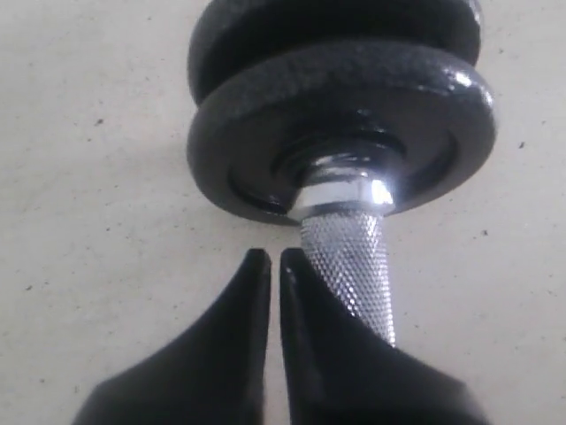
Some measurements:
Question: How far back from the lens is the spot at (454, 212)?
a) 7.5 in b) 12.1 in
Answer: a

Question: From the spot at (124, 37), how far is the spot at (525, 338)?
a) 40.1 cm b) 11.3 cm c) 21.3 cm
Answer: c

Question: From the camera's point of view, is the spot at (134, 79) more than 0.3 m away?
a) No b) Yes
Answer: a

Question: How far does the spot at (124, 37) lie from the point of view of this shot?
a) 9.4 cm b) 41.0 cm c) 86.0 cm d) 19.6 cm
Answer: d

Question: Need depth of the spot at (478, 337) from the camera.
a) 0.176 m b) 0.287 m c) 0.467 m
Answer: a

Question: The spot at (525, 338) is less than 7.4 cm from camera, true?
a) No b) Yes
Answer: a

